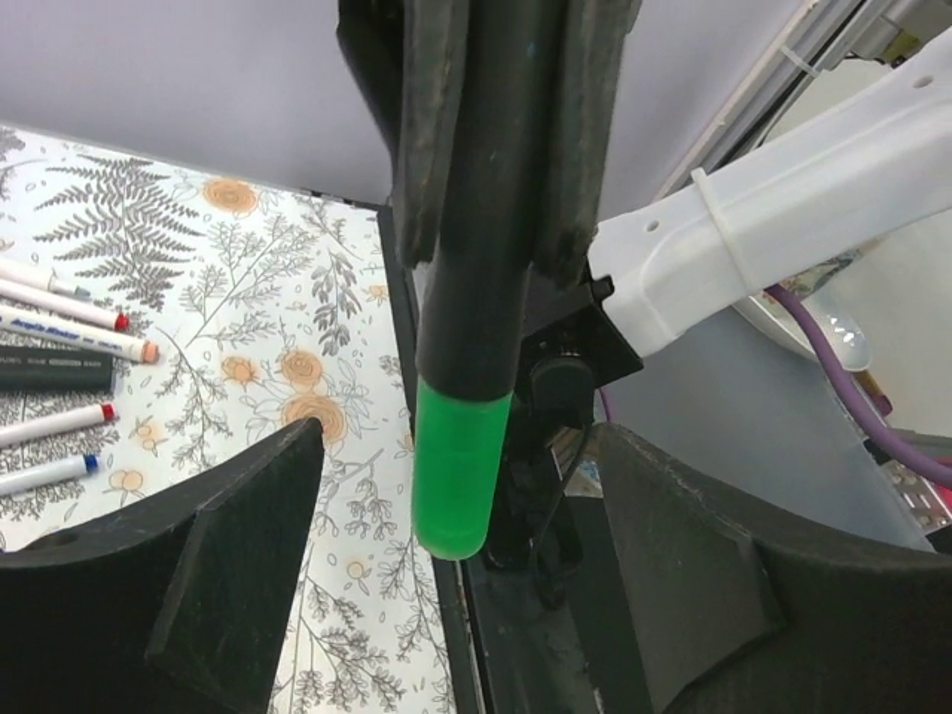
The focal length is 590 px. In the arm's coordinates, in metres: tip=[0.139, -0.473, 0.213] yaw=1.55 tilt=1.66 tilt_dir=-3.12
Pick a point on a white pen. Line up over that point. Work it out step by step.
White pen: pixel (143, 353)
Going straight down, the gripper lands at: (304, 665)
Error right in the image ~ -0.127 m
Error up in the image ~ 0.145 m
Image right, in the arm's axes = (cos(yaw), sin(yaw)) = (cos(1.55), sin(1.55)) = (0.021, 1.000)
Image up, in the arm's axes = (-sin(yaw), cos(yaw)) = (-1.000, 0.021)
Move = error right * image right + error up * image up = -0.127 * (0.021, 1.000) + 0.145 * (-1.000, 0.021) = (-0.148, -0.124) m
Target = tip + move = (0.139, -0.473) + (-0.148, -0.124) = (-0.009, -0.597) m
Distance to move = sqrt((-0.148)**2 + (-0.124)**2) = 0.193 m
Lined up already (within 0.02 m)? 0.193 >= 0.02, so no
